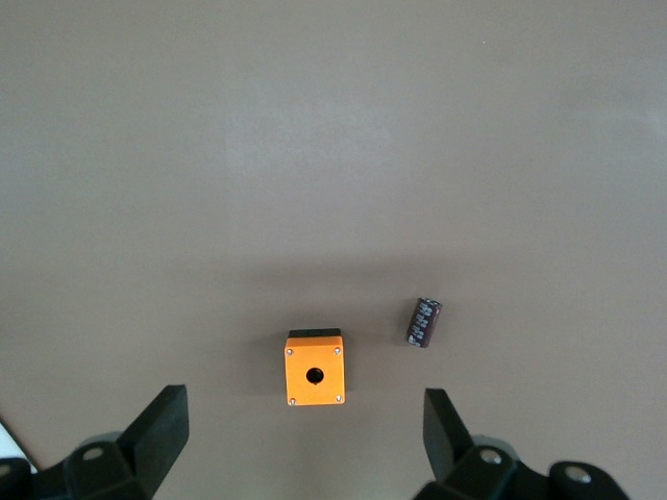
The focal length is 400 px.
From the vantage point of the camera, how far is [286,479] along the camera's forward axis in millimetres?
590

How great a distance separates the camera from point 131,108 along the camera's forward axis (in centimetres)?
50.4

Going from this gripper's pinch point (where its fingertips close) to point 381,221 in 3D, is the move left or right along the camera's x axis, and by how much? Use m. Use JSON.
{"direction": "right", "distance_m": 0.071}

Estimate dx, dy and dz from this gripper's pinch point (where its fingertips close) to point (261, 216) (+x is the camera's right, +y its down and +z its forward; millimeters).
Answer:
(-88, -106, 366)

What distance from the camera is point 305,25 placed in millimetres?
495

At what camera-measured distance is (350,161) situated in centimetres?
52.2

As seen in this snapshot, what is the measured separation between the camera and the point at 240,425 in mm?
574

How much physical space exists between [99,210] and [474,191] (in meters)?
0.49

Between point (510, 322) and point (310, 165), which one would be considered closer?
point (310, 165)

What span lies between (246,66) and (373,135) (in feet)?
0.59

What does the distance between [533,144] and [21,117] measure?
654mm

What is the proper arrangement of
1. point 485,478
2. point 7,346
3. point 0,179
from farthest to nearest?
point 7,346, point 0,179, point 485,478

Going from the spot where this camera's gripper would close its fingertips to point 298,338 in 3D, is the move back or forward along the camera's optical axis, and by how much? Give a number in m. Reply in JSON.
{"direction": "forward", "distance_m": 0.362}

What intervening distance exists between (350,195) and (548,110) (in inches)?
11.00

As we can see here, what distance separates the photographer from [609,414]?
0.59 meters

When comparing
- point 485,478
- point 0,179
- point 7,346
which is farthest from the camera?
point 7,346

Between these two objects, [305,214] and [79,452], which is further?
[305,214]

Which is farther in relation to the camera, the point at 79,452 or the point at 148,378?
the point at 148,378

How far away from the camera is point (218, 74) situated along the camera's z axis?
50.1 cm

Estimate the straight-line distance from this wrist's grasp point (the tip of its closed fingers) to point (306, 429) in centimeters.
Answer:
46.0

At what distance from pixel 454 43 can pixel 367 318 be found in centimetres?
37.3

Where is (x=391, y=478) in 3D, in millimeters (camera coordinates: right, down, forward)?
(82, 337, 595)

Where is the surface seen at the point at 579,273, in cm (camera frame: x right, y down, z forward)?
(33.8, 3.0, 55.5)

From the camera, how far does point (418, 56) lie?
0.51 meters

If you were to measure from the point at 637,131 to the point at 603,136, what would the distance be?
0.147ft

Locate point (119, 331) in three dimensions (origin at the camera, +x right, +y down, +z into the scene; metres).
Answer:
(-0.296, 0.110, 0.548)

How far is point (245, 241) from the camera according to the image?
0.53 meters
